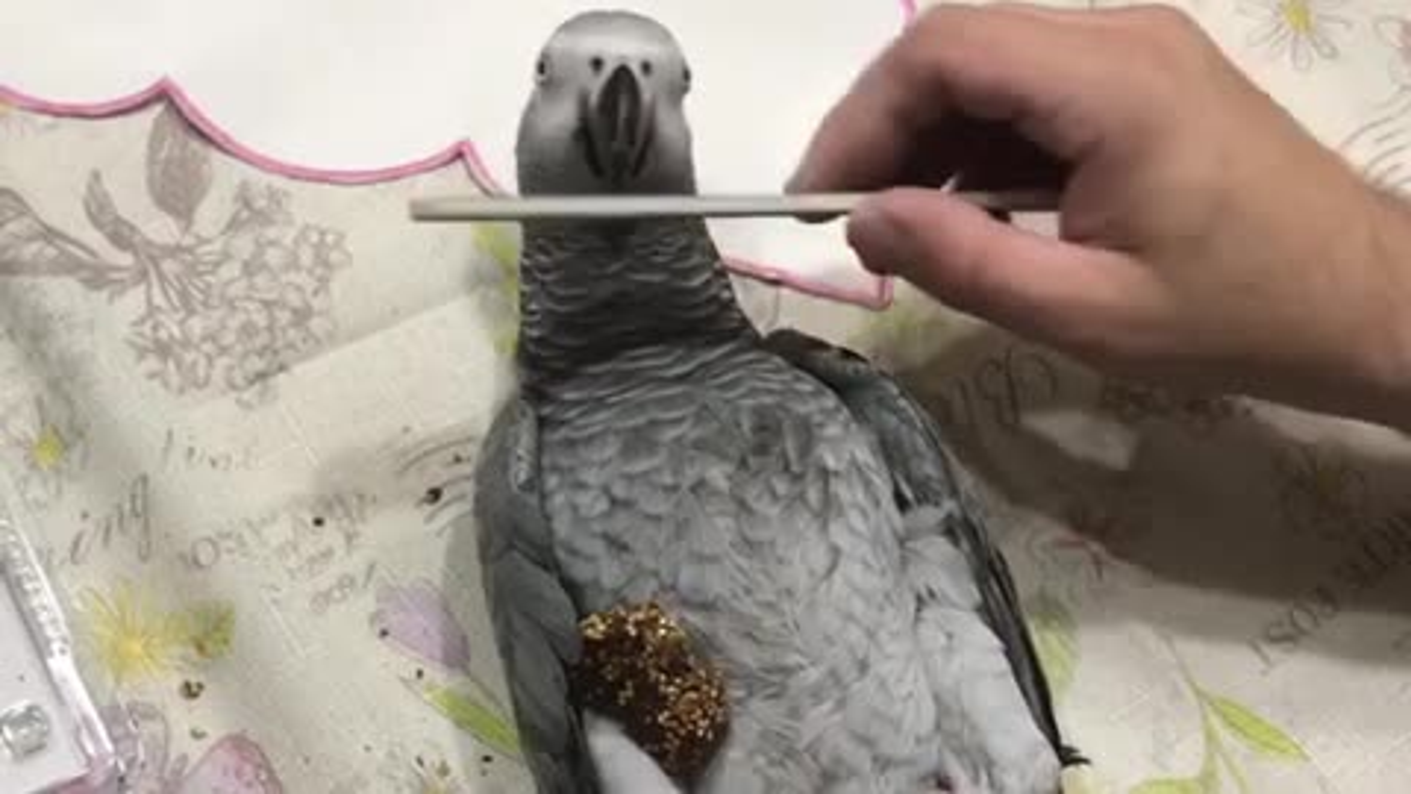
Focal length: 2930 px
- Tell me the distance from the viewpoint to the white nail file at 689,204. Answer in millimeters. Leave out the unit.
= 751
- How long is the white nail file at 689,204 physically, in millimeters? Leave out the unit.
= 165
